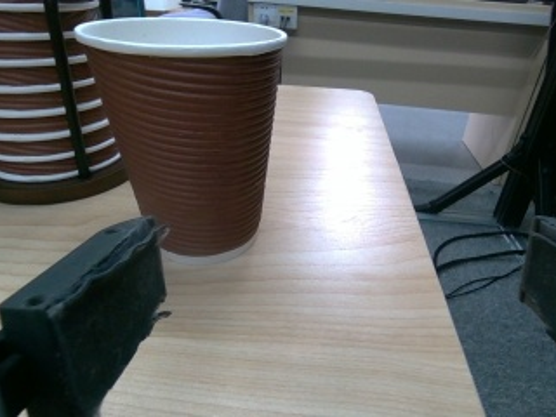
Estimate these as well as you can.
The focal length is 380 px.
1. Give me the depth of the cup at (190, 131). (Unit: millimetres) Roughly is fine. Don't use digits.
One hundred fifty-one millimetres
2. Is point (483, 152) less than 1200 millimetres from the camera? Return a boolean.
False
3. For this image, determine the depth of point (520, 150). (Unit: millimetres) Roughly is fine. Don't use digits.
One thousand two hundred seventy-six millimetres
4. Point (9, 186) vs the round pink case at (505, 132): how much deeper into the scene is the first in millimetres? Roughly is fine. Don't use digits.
Not found
